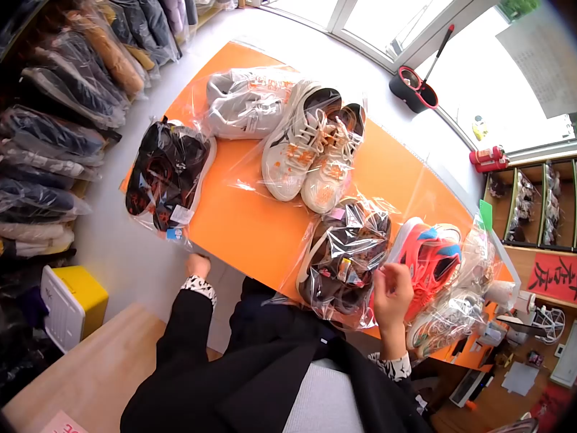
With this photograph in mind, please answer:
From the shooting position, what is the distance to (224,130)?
0.486 m

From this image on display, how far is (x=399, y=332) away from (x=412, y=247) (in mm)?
234

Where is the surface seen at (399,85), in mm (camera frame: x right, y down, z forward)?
(929, -1086, 1426)

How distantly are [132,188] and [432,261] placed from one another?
2.617 feet

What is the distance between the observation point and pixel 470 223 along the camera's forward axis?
682mm

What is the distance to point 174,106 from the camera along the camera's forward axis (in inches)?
21.20

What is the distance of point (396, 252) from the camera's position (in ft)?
1.735

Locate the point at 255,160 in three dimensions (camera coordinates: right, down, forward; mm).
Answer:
(-81, -138, 527)

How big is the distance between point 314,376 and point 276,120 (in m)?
0.522

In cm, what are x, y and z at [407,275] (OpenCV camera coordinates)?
(20.2, 9.8, 32.6)

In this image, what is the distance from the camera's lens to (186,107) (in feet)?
1.630

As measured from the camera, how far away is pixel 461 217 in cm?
68.8

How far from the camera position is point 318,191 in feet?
1.666

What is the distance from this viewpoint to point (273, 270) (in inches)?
27.55

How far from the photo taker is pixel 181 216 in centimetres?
49.9
